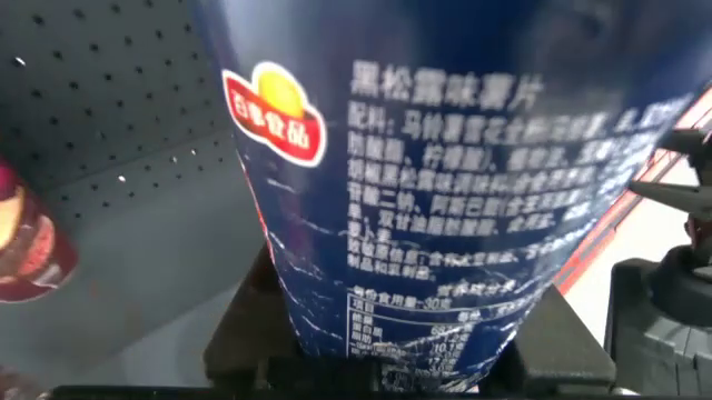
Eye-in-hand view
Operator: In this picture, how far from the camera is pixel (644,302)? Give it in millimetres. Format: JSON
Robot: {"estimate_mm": 430}
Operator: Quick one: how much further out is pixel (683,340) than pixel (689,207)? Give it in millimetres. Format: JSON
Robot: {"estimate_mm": 56}
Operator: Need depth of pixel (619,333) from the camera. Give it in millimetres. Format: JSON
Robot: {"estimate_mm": 421}
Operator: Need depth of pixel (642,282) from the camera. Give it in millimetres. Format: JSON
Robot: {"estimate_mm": 445}
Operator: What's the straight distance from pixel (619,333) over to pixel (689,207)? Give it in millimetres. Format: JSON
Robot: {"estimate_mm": 169}
